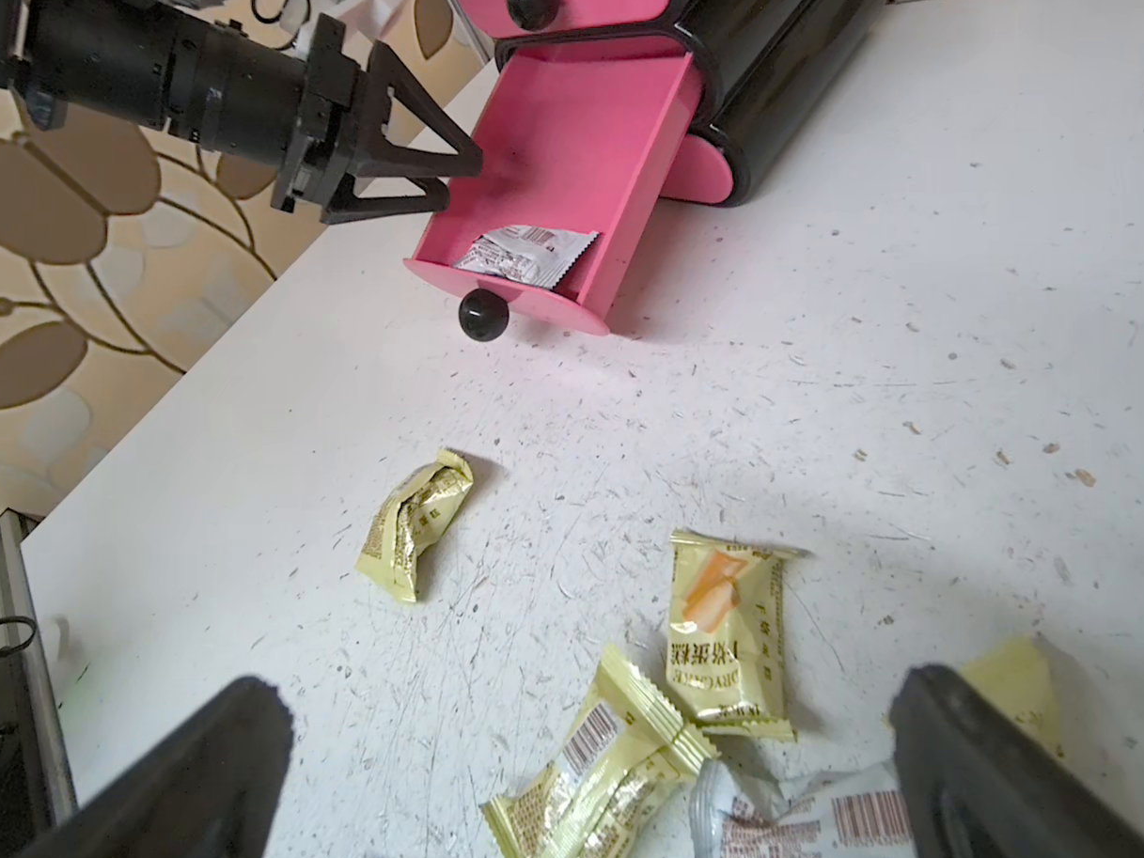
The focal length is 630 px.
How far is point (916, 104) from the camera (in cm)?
39.9
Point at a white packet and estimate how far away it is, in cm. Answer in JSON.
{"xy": [528, 255], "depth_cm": 36.8}
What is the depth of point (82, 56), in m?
0.289
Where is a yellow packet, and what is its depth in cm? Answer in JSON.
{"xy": [728, 575], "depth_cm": 24.9}
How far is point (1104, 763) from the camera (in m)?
0.186
